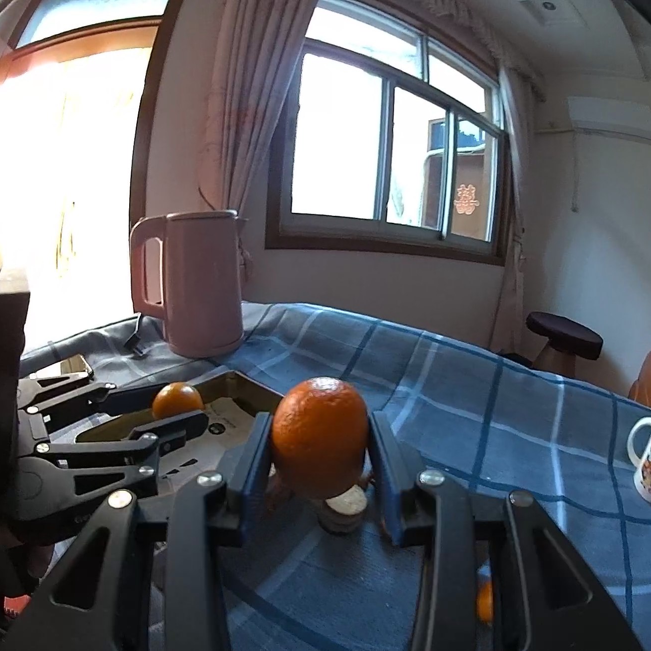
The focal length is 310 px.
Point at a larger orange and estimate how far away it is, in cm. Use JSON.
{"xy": [320, 428], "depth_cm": 9.8}
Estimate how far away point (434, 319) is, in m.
1.88
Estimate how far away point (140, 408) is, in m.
0.18
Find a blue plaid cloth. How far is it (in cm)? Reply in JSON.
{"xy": [501, 425], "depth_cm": 33.1}
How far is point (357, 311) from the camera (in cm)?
156.1
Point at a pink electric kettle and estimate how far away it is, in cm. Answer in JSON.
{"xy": [198, 308], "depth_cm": 45.0}
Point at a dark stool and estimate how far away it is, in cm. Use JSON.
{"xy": [571, 340], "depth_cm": 145.3}
